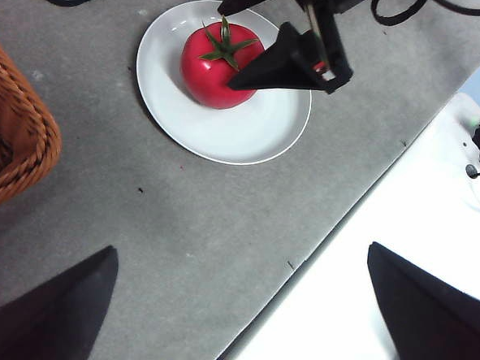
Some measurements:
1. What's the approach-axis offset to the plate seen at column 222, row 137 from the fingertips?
about 0.256 metres
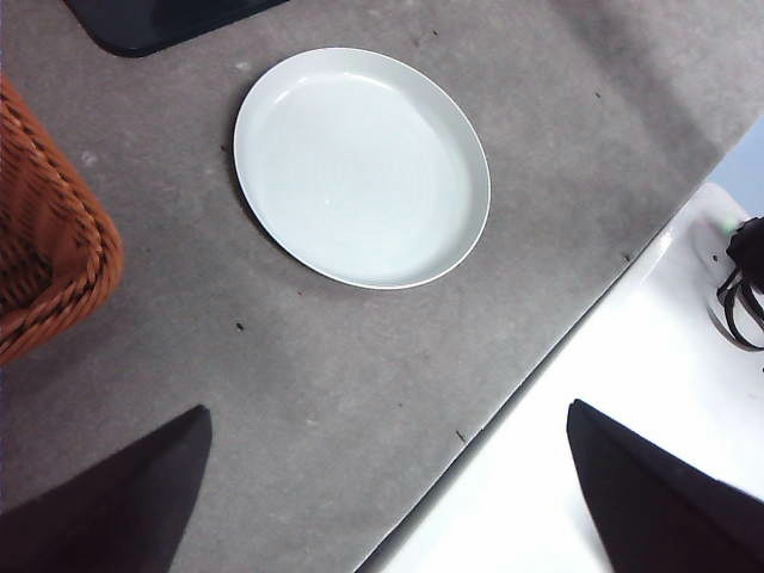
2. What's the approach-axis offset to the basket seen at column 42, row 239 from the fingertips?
about 0.172 metres
